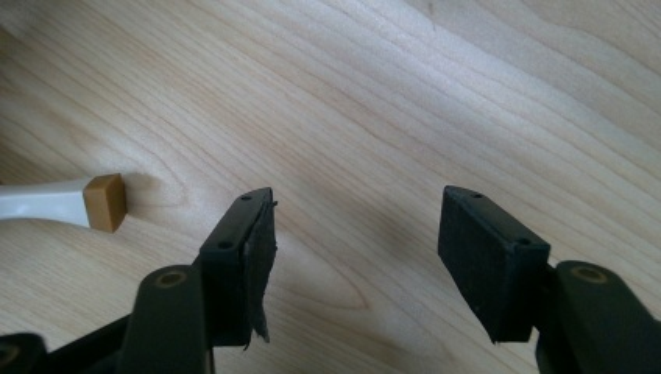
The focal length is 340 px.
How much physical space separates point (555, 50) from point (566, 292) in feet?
0.322

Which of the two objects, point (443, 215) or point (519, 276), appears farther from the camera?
point (443, 215)

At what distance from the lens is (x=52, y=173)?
0.385 feet

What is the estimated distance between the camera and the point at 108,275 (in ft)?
0.399

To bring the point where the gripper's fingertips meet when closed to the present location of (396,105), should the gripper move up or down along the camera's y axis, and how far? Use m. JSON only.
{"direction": "up", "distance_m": 0.035}

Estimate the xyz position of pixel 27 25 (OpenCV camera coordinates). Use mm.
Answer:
(-101, -54, 113)

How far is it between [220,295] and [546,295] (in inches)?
2.55

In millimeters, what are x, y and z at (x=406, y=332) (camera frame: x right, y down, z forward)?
(29, 56, 129)

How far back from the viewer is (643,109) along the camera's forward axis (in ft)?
0.406

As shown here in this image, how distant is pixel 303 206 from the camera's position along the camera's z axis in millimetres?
122

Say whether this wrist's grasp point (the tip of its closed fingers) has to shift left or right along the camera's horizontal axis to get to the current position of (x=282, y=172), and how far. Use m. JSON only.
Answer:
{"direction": "left", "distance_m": 0.025}

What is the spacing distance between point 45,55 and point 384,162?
0.121 metres

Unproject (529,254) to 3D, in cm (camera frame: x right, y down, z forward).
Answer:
(3.9, 1.3, 6.5)

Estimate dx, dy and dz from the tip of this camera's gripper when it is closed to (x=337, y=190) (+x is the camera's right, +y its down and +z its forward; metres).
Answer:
(-0.006, -0.005, 0.010)

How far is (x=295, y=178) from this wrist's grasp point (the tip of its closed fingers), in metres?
0.025

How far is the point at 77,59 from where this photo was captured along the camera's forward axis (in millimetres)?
114

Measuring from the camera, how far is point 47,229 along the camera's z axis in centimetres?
11.9

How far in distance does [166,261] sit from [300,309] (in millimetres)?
52

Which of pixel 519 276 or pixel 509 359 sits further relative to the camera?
pixel 509 359

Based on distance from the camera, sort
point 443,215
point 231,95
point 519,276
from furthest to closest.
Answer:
1. point 231,95
2. point 443,215
3. point 519,276

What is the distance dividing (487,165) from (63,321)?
6.49 inches

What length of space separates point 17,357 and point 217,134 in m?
0.081

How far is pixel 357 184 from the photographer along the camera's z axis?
0.401 ft

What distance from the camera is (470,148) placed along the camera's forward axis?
0.123 metres

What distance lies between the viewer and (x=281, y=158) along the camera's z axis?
120mm

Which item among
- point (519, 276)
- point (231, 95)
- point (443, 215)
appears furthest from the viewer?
point (231, 95)
